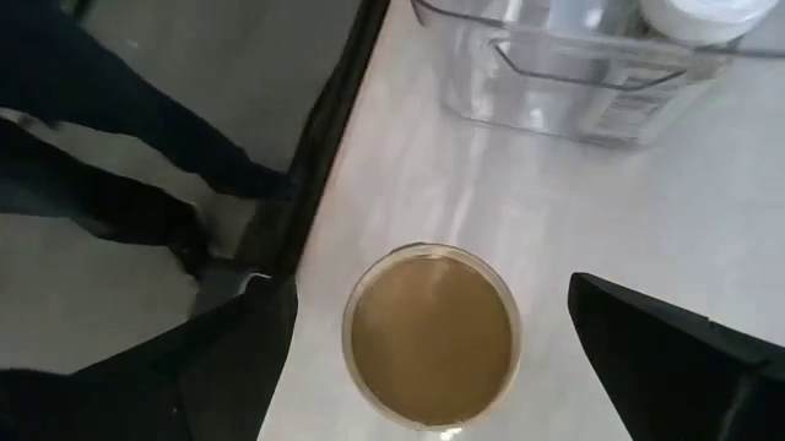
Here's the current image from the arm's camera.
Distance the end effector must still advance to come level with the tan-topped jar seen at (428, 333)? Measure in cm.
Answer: 1.1 cm
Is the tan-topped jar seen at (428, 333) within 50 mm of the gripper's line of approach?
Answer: yes
